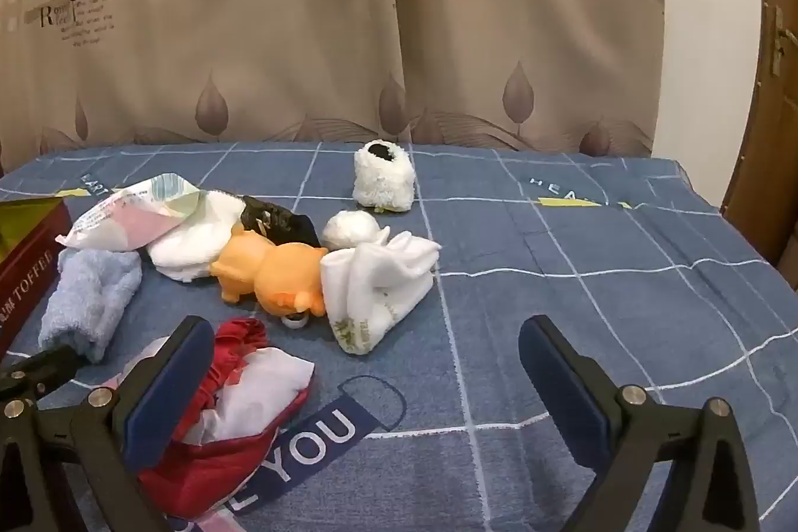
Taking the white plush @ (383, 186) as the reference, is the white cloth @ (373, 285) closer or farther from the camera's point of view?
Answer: closer
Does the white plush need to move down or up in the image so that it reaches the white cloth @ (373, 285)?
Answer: down
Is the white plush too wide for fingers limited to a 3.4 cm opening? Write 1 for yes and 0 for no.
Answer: 1
